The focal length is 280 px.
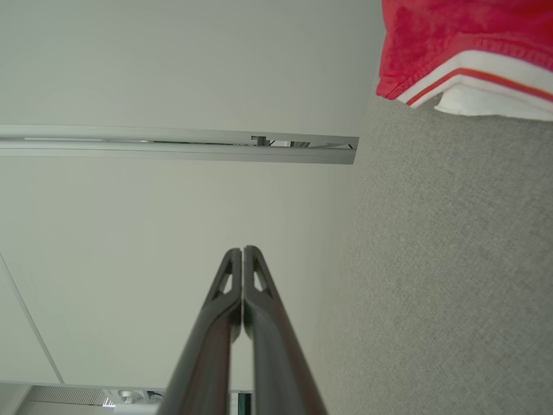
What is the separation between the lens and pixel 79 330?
2.735 ft

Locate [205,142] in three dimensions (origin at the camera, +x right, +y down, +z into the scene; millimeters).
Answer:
(-169, -154, 666)

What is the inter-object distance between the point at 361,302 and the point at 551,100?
22.2cm

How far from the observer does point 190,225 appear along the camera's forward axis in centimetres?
74.2

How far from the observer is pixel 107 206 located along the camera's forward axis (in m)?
0.698

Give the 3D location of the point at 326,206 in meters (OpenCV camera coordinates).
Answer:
(0.126, -0.004, 0.755)

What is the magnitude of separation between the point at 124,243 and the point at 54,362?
0.603 meters

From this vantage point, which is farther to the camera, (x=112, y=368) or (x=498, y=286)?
(x=112, y=368)

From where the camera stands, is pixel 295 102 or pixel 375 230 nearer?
pixel 375 230

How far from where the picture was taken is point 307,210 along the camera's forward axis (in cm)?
75.6

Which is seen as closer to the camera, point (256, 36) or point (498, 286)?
point (498, 286)

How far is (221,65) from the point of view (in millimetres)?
607

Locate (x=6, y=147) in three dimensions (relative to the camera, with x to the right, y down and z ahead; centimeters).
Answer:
(-65.1, -15.0, 61.1)

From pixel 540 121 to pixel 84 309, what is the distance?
104.4 cm

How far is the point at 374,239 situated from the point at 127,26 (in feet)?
2.039

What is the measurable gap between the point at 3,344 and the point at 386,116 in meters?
1.299

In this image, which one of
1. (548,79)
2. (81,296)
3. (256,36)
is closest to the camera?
(548,79)

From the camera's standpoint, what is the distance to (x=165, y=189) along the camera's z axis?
0.701 metres

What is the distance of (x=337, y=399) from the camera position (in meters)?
0.346

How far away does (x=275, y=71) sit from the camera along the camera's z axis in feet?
2.048

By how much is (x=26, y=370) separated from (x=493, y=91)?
1.400m

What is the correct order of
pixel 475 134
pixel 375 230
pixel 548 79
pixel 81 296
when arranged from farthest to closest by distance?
pixel 81 296 > pixel 375 230 > pixel 475 134 > pixel 548 79

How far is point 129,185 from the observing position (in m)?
0.687
